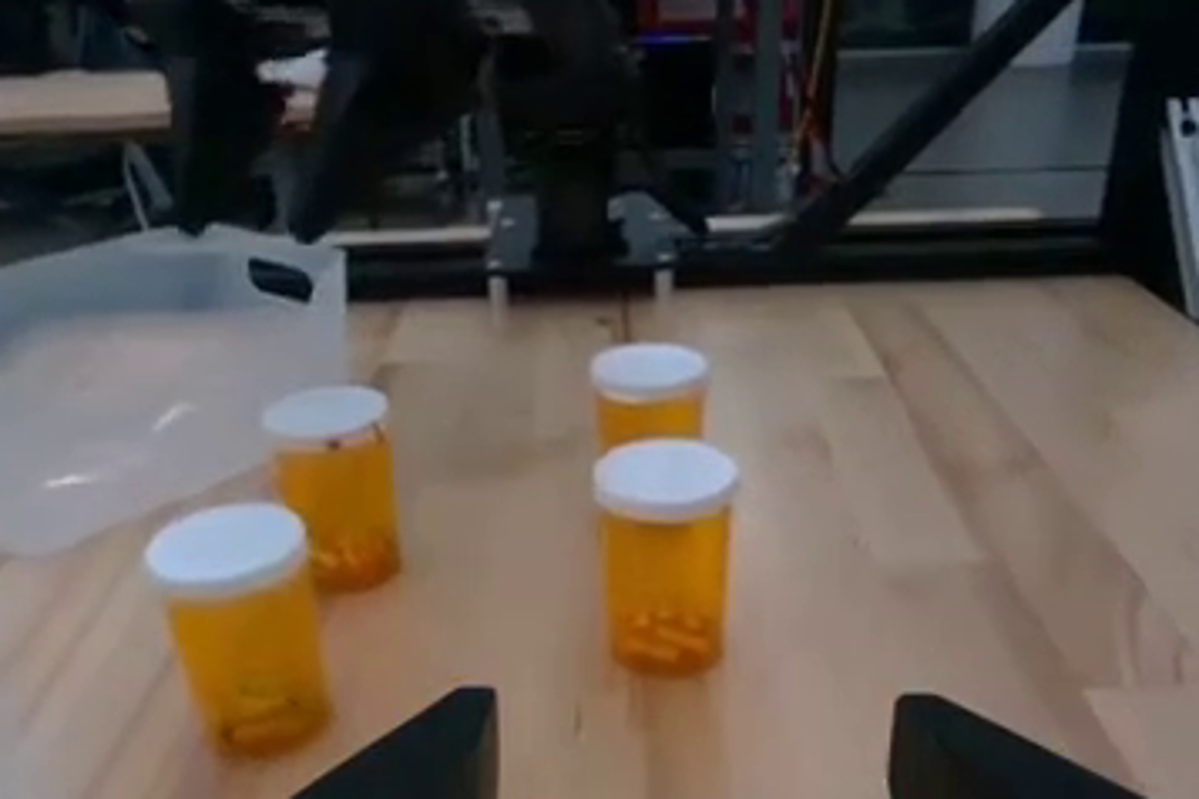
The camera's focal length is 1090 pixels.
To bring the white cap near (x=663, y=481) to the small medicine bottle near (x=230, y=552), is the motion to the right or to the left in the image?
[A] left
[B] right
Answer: [A] left
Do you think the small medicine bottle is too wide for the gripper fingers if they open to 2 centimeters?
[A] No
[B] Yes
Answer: [B] Yes
